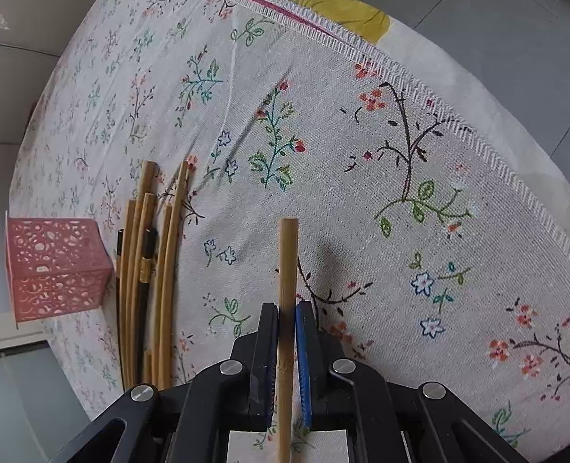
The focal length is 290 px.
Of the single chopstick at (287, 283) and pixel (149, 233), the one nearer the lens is the single chopstick at (287, 283).
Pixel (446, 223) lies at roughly 9.5 cm from the camera.
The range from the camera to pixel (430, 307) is 9.9 cm.
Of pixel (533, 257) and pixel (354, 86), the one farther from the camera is pixel (354, 86).
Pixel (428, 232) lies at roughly 9.9 cm from the camera.
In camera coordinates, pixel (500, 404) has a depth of 7.9 cm.
